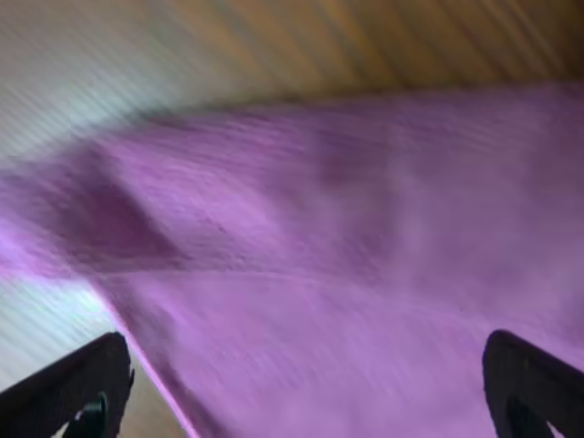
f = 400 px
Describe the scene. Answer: A purple cloth with a folded-over edge lies on a brownish, wood-like surface. Two dark gripper fingers show at the lower left and right corners. The picture is quite blurry.
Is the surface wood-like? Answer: Yes, it looks like wood grain.
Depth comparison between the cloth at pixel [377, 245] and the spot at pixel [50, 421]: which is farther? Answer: the cloth at pixel [377, 245]
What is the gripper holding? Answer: The gripper isn't holding anything; its fingers are open above the fabric.
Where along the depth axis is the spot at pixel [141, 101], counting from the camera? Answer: 15.2 centimetres
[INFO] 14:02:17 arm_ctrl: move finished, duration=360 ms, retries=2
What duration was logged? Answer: 360 ms
